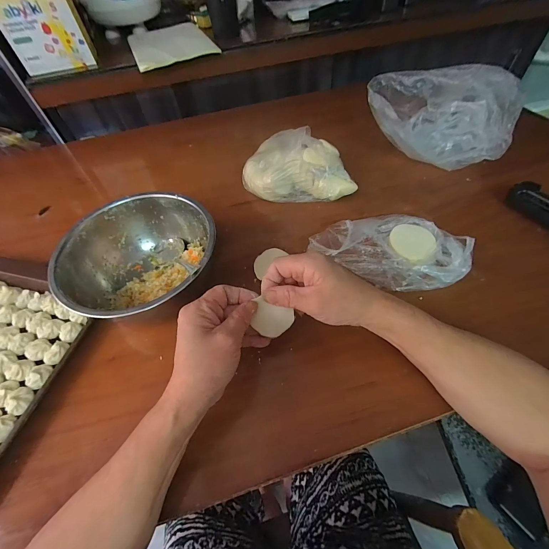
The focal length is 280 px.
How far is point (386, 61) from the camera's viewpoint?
88.3 cm

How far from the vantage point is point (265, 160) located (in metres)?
0.471

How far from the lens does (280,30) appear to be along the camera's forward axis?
80.7cm

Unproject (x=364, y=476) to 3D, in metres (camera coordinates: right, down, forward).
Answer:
(0.153, 0.342, 0.481)

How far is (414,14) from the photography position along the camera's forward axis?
2.614 feet

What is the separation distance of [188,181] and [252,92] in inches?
13.16

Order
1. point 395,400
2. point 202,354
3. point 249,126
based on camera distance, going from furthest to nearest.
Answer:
point 249,126 → point 395,400 → point 202,354

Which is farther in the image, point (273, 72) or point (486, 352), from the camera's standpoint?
point (273, 72)

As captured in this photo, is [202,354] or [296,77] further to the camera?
[296,77]

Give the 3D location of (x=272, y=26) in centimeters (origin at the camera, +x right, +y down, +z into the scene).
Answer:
(-0.5, -70.7, 81.1)

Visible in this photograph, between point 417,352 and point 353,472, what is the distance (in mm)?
336

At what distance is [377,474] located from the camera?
19.40 inches

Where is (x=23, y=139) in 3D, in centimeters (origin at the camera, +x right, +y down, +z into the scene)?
(-70.9, -38.1, 80.4)

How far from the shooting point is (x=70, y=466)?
283 millimetres

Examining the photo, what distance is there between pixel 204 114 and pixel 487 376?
2.847 ft

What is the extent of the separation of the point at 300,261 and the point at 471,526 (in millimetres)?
401

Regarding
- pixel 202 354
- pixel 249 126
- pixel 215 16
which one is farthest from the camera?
pixel 249 126

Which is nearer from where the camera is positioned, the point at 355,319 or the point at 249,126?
the point at 355,319

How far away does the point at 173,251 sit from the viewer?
424 millimetres

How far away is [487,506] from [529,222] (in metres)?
0.523

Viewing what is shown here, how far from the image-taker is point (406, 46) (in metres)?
0.867

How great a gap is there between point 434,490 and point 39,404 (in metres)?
1.123

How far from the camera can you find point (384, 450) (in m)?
1.013
